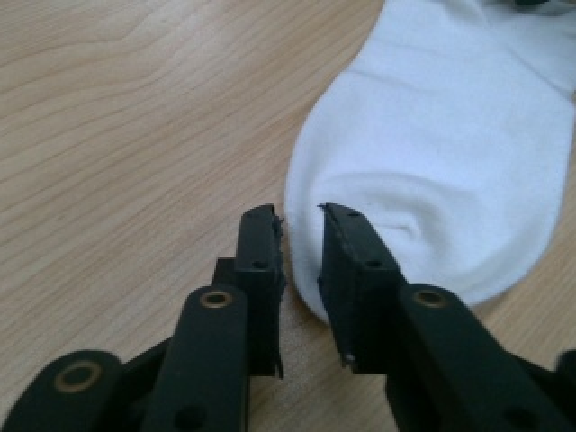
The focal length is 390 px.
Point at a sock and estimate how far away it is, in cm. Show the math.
Location: (434, 139)
Edge pixels: (308, 117), (560, 195)
Size in the image = √((560 − 308)² + (195 − 117)²) = 264 px
True size ≈ 8.6 cm
Depth = focal length × true size ÷ size in the image = 390 × 8.6 ÷ 264 = 12.7 cm
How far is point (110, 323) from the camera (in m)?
0.10
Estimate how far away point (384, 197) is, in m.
0.10
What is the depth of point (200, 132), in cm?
13.5
